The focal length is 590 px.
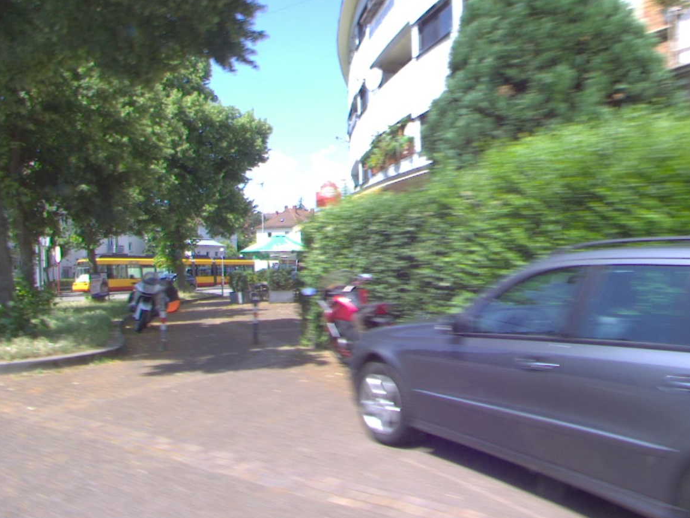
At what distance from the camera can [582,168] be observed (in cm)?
499

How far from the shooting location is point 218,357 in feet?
30.4

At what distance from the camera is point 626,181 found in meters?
4.73

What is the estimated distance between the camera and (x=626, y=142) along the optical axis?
500 cm

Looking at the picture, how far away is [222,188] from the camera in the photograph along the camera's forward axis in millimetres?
32212

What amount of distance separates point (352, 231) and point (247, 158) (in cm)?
2573

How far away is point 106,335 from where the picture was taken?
10649 millimetres

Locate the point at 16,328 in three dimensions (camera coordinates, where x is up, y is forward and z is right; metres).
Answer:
(-1.08, 10.30, -5.19)

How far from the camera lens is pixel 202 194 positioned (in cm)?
3189

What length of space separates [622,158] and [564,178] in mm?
550

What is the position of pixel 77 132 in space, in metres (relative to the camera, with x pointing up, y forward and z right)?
(3.20, 16.88, -6.94)

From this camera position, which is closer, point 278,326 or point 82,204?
point 278,326

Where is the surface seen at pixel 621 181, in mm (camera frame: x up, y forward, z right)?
(636, 4725, 2337)

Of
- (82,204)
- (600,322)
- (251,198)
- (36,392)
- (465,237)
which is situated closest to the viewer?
(600,322)

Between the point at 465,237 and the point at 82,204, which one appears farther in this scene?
the point at 82,204

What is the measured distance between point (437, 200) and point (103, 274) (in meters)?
20.4

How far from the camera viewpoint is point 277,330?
13.5 m

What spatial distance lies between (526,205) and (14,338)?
779 cm

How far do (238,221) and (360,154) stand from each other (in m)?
9.88

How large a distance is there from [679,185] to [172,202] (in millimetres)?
31486

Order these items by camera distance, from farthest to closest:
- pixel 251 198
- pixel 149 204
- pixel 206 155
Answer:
pixel 251 198 → pixel 206 155 → pixel 149 204

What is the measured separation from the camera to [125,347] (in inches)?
412

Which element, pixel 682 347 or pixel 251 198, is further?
pixel 251 198
